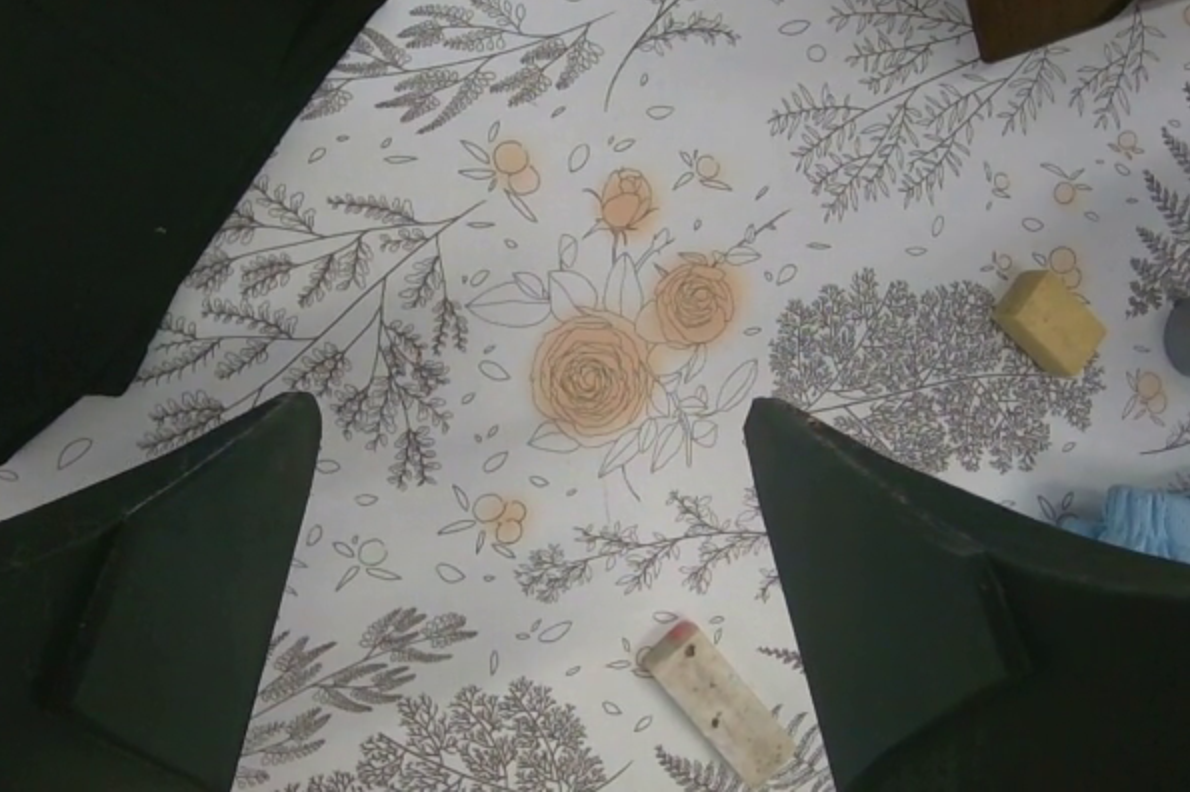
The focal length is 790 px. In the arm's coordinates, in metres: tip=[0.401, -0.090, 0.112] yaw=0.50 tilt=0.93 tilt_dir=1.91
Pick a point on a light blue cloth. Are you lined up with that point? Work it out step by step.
Light blue cloth: pixel (1143, 521)
Going straight down, the gripper lands at: (470, 388)
Error right in the image ~ 0.208 m
Error up in the image ~ -0.041 m
Image right, in the arm's axes = (cos(yaw), sin(yaw)) = (cos(0.50), sin(0.50)) = (0.878, 0.479)
Image up, in the arm's axes = (-sin(yaw), cos(yaw)) = (-0.479, 0.878)
Move = error right * image right + error up * image up = 0.208 * (0.878, 0.479) + (-0.041) * (-0.479, 0.878) = (0.202, 0.064) m
New position = tip + move = (0.401, -0.090) + (0.202, 0.064) = (0.603, -0.026) m
Distance to move = sqrt(0.202**2 + 0.064**2) = 0.212 m
Lined up (within 0.02 m)? 0.212 >= 0.02, so no
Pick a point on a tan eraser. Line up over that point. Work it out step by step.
Tan eraser: pixel (1041, 313)
Going straight down, the gripper lands at: (470, 388)
Error right in the image ~ 0.192 m
Error up in the image ~ 0.025 m
Image right, in the arm's axes = (cos(yaw), sin(yaw)) = (cos(0.50), sin(0.50)) = (0.878, 0.479)
Image up, in the arm's axes = (-sin(yaw), cos(yaw)) = (-0.479, 0.878)
Move = error right * image right + error up * image up = 0.192 * (0.878, 0.479) + 0.025 * (-0.479, 0.878) = (0.157, 0.114) m
New position = tip + move = (0.401, -0.090) + (0.157, 0.114) = (0.558, 0.024) m
Distance to move = sqrt(0.157**2 + 0.114**2) = 0.194 m
Lined up already (within 0.02 m)? 0.194 >= 0.02, so no
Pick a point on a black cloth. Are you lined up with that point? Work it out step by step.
Black cloth: pixel (139, 1)
Going straight down, the gripper lands at: (470, 388)
Error right in the image ~ -0.092 m
Error up in the image ~ 0.105 m
Image right, in the arm's axes = (cos(yaw), sin(yaw)) = (cos(0.50), sin(0.50)) = (0.878, 0.479)
Image up, in the arm's axes = (-sin(yaw), cos(yaw)) = (-0.479, 0.878)
Move = error right * image right + error up * image up = -0.092 * (0.878, 0.479) + 0.105 * (-0.479, 0.878) = (-0.131, 0.048) m
New position = tip + move = (0.401, -0.090) + (-0.131, 0.048) = (0.270, -0.042) m
Distance to move = sqrt((-0.131)**2 + 0.048**2) = 0.140 m
Lined up (within 0.02 m)? 0.140 >= 0.02, so no
